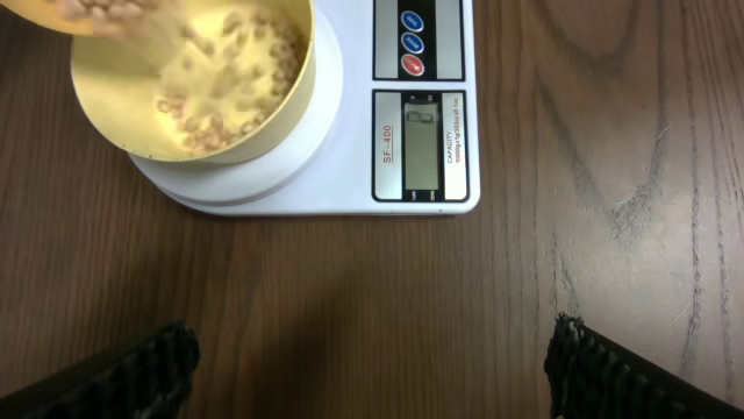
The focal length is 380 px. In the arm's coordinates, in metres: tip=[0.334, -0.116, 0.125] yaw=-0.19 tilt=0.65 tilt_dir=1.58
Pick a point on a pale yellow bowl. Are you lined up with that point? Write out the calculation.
Pale yellow bowl: pixel (114, 80)
Spot straight below the gripper: (406, 306)
Gap right in the image ≈ -0.145 m
Gap up in the image ≈ 0.116 m
Image right, in the arm's axes = (cos(yaw), sin(yaw)) = (cos(-0.19), sin(-0.19)) = (0.982, -0.189)
Image up, in the arm's axes = (-sin(yaw), cos(yaw)) = (0.189, 0.982)
Move = gap right × image right + gap up × image up = -0.145 × (0.982, -0.189) + 0.116 × (0.189, 0.982) = (-0.120, 0.141) m
Target = tip + move = (0.334, -0.116) + (-0.120, 0.141) = (0.214, 0.025) m
Length of the move = √((-0.120)² + 0.141²) = 0.185 m
Lined up (within 0.02 m)? 0.185 ≥ 0.02, so no
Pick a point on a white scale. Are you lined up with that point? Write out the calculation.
White scale: pixel (376, 156)
Spot straight below the gripper: (406, 306)
Gap right in the image ≈ -0.015 m
Gap up in the image ≈ 0.085 m
Image right, in the arm's axes = (cos(yaw), sin(yaw)) = (cos(-0.19), sin(-0.19)) = (0.982, -0.189)
Image up, in the arm's axes = (-sin(yaw), cos(yaw)) = (0.189, 0.982)
Move = gap right × image right + gap up × image up = -0.015 × (0.982, -0.189) + 0.085 × (0.189, 0.982) = (0.001, 0.086) m
Target = tip + move = (0.334, -0.116) + (0.001, 0.086) = (0.335, -0.030) m
Length of the move = √(0.001² + 0.086²) = 0.086 m
Lined up (within 0.02 m)? 0.086 ≥ 0.02, so no
